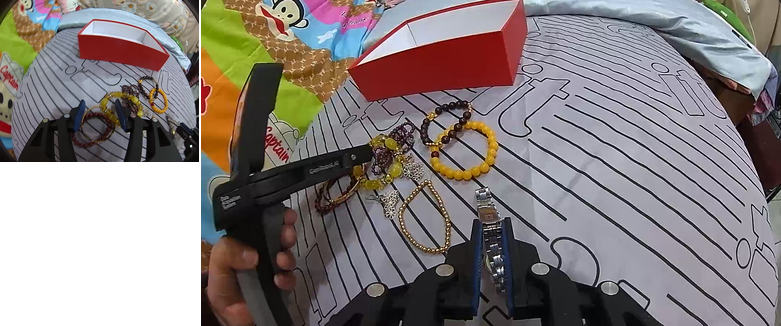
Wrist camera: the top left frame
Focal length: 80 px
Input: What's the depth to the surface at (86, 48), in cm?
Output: Roughly 15.2 centimeters.
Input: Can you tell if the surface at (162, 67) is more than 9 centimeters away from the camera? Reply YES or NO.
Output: YES
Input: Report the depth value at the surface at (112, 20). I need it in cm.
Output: 33.8 centimeters or so.
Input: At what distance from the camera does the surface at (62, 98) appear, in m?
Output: Approximately 0.124 meters.
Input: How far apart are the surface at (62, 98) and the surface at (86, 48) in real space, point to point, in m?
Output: They're about 0.112 meters apart.
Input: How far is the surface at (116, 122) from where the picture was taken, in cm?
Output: The surface at (116, 122) sits about 10.6 centimeters away.
